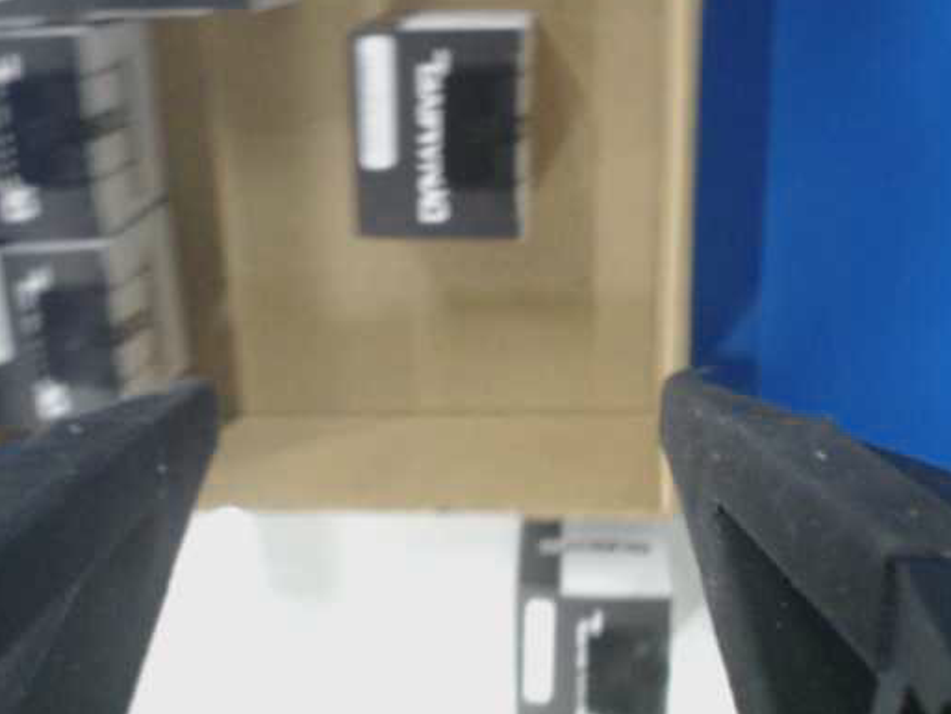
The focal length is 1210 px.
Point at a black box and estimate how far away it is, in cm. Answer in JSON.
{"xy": [440, 78], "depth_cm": 32.4}
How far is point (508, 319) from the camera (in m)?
0.400
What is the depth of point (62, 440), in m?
0.122
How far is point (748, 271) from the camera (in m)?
0.384
